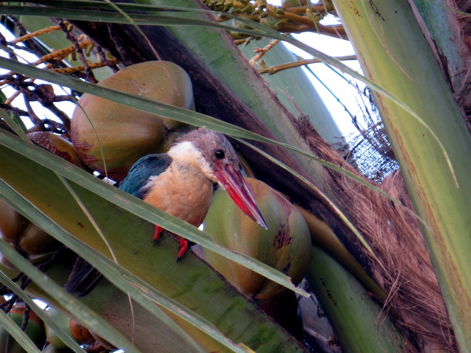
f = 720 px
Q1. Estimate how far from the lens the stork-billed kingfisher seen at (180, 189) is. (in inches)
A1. 31.1 in

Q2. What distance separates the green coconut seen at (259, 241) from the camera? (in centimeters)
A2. 68.8 cm

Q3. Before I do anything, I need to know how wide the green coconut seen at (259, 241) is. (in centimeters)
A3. 11.8 cm

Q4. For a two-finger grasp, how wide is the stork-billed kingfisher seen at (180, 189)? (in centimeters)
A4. 8.8 cm

